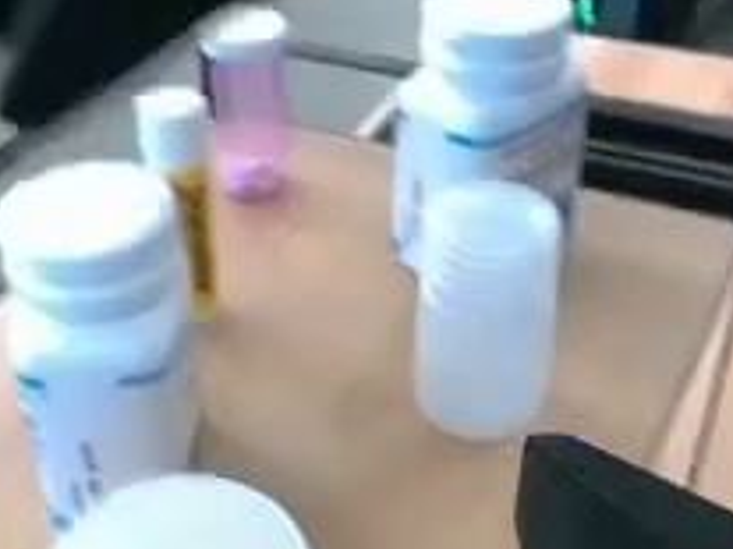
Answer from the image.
Judge whether the spot at [161, 299] lies more than 56cm away from the camera. (Y/N)
N
How much more distant than the spot at [547, 285] is the spot at [578, 270], in cm?
The spot at [578, 270] is farther from the camera than the spot at [547, 285] by 7.1cm.
Looking at this photo, what's the depth of the spot at [324, 416], in cm?
The camera's distance to the spot at [324, 416] comes out to 31.1cm.
quick check: the spot at [525, 178] or the spot at [525, 246] closer to cam?
Comparing how far the spot at [525, 178] and the spot at [525, 246] are from the camera, the nearer is the spot at [525, 246].
what is distance between the spot at [324, 416] and the spot at [578, 270]
In cm, please.
The distance of the spot at [324, 416] from the spot at [578, 270] is about 9.8cm.
How much distance separates the camera from the spot at [72, 334], in cm?
As far as I can tell, the spot at [72, 334] is 25.3cm from the camera.
